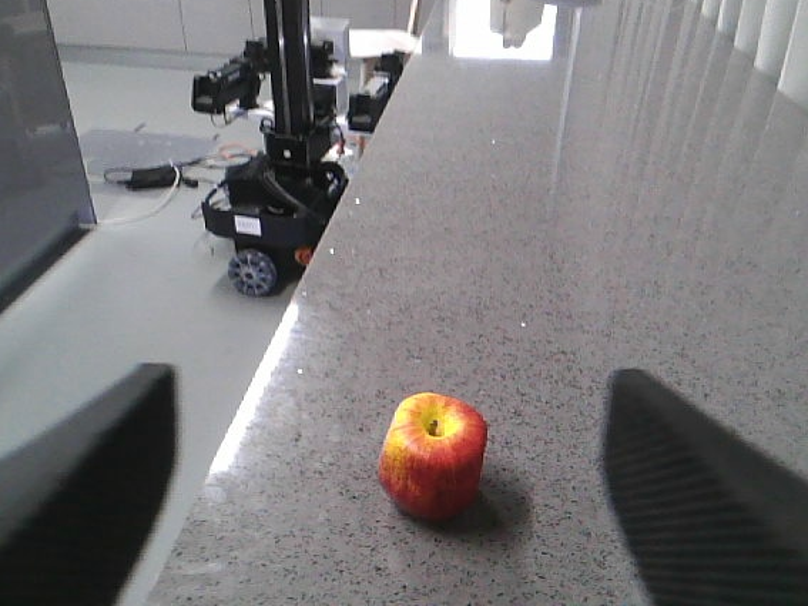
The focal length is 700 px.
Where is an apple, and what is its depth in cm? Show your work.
Pixel: (432, 455)
Opposite edges: (420, 518), (443, 395)
Size in the image = √((443 − 420)² + (518 − 395)²) = 125 px
True size ≈ 7.6 cm
Distance from the camera = focal length × true size / size in the image = 700 × 7.6 / 125 = 42.6 cm
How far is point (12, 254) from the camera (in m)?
2.146
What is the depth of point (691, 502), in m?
0.100
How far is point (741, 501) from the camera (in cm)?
9.1
